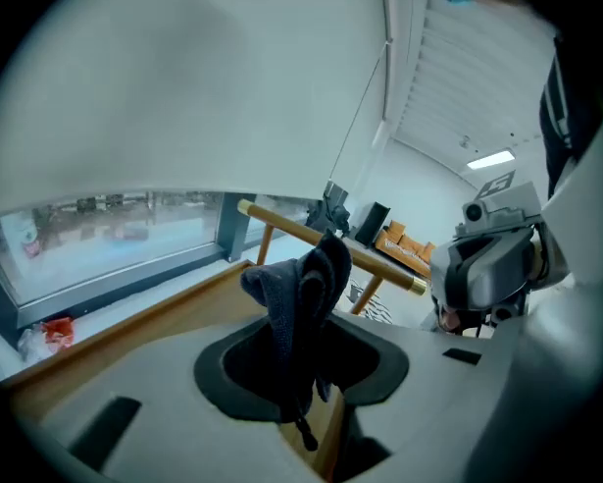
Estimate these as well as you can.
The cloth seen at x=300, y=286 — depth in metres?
0.09 metres

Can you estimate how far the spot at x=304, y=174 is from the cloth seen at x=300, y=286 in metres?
0.80 metres

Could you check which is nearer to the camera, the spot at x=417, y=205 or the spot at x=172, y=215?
The spot at x=172, y=215

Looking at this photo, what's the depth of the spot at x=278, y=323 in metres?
0.08 metres

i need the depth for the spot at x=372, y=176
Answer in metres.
2.89 metres

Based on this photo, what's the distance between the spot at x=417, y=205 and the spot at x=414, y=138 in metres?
1.45 metres

